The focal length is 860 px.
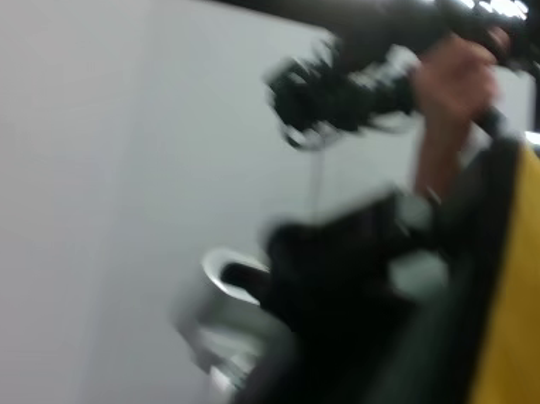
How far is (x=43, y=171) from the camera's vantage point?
0.678 meters

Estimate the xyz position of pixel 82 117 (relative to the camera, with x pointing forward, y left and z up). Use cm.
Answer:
(69.8, 14.8, 6.7)

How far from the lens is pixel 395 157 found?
4.344 feet

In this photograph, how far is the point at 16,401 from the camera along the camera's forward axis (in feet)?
2.108

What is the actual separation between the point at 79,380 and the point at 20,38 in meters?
0.269

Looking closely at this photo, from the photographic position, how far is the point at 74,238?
2.228 feet

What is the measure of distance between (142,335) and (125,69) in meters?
0.258

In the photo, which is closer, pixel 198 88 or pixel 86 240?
pixel 86 240

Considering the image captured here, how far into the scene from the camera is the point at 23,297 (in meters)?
0.656

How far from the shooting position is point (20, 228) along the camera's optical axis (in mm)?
663

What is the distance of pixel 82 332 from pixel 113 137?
15.8cm

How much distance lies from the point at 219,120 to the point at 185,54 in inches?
4.10

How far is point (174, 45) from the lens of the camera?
122.0 cm

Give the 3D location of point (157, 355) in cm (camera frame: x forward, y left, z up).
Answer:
(82.2, 10.6, -14.6)

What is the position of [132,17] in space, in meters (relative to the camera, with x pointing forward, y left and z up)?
(0.731, 0.114, 0.154)

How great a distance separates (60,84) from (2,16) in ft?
0.216

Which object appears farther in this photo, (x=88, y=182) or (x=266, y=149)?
(x=266, y=149)

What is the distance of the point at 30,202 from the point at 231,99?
594 mm

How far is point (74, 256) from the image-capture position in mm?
677

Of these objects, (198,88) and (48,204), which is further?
(198,88)

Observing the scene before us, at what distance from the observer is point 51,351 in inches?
25.96
